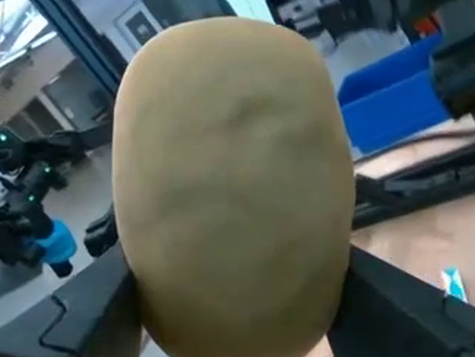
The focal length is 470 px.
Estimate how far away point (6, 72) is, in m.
4.753
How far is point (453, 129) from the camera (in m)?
0.613
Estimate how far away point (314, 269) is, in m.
0.081
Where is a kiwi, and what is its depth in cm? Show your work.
Location: (233, 193)
Endpoints: (113, 198), (354, 198)
Apparent size = 354 - 113 = 241 px
Physical size ≈ 4.2 cm
Depth = focal length · physical size / apparent size = 470 · 4.2 / 241 = 8.2 cm
